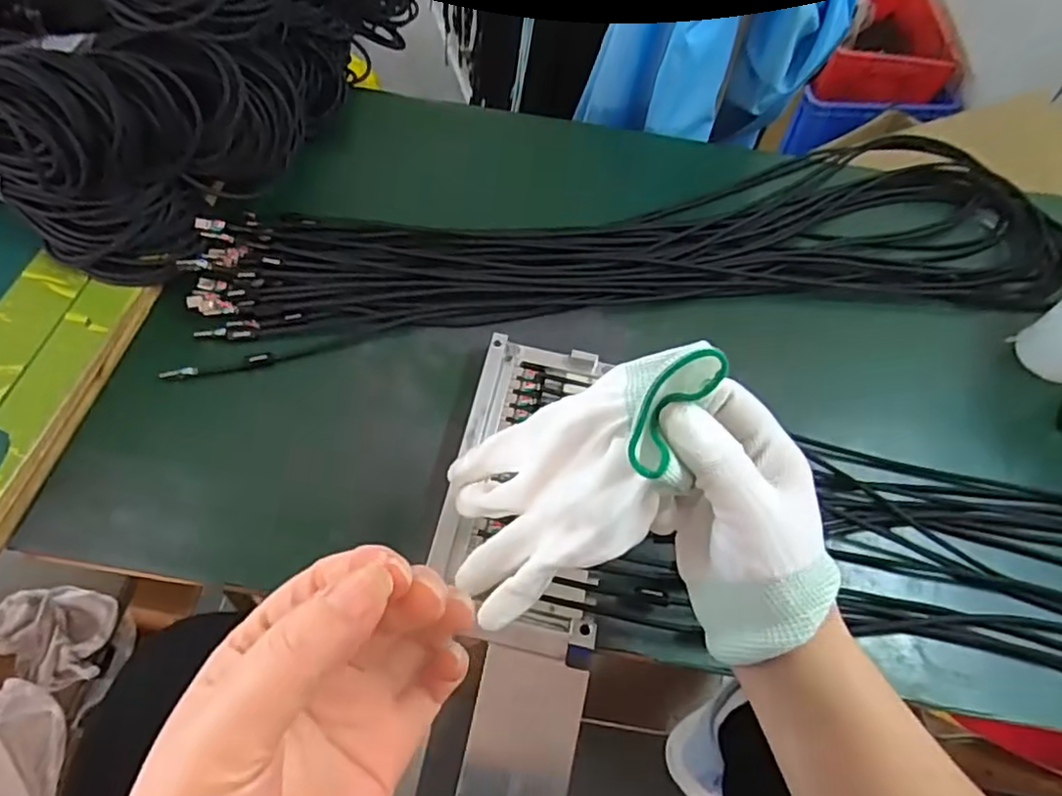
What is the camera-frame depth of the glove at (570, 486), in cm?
30.9
